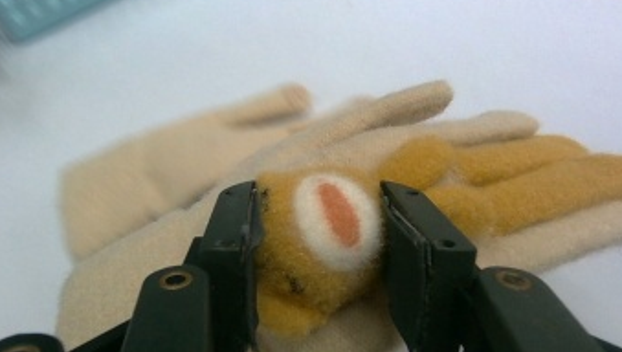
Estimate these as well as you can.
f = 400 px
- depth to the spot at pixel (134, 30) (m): 0.331
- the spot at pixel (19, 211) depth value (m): 0.233
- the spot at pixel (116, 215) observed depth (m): 0.200
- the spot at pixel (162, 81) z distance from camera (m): 0.293
